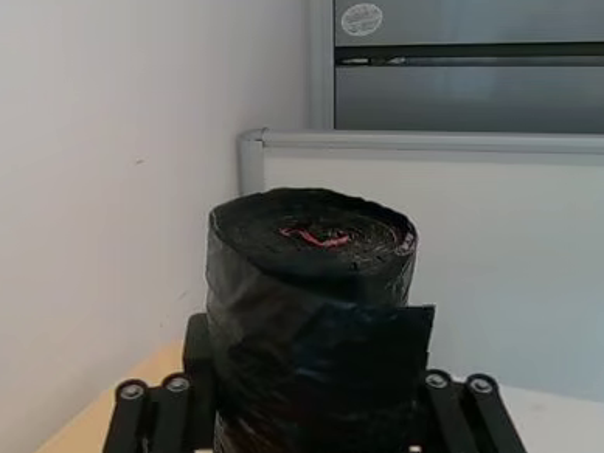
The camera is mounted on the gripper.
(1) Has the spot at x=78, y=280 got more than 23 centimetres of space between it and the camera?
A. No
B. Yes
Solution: B. Yes
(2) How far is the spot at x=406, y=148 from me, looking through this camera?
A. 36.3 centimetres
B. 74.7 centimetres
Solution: B. 74.7 centimetres
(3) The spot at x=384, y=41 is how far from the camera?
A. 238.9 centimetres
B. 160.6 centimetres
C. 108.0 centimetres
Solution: C. 108.0 centimetres
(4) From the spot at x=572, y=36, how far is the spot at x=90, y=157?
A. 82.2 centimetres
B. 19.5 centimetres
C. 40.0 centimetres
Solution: A. 82.2 centimetres
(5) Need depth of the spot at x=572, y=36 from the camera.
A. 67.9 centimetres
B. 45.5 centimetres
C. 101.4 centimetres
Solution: C. 101.4 centimetres
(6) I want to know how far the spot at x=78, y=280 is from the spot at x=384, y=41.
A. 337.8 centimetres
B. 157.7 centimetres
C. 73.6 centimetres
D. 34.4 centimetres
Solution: C. 73.6 centimetres
